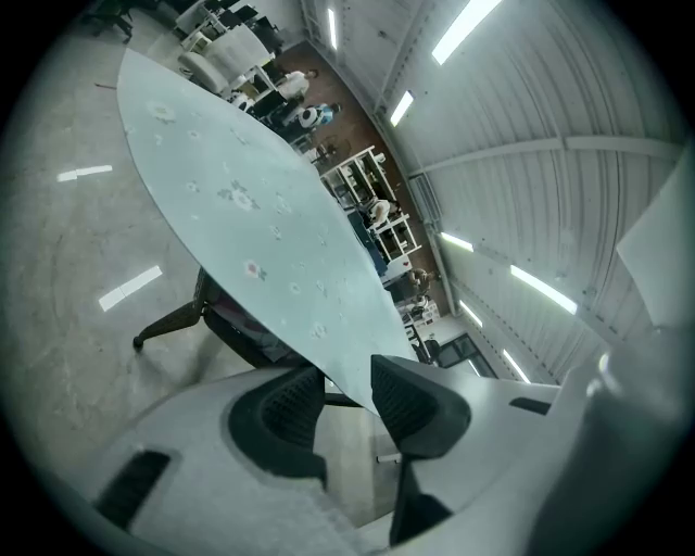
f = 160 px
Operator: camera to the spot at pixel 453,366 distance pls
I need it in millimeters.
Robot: roughly 4739 millimeters
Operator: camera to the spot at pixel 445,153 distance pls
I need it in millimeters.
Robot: roughly 2418 millimeters
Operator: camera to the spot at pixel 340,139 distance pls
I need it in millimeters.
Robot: roughly 3718 millimeters
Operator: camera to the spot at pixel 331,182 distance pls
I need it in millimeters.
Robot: roughly 3738 millimeters
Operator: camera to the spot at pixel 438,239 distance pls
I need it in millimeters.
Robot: roughly 4800 millimeters
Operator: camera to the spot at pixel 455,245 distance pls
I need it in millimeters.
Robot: roughly 4156 millimeters
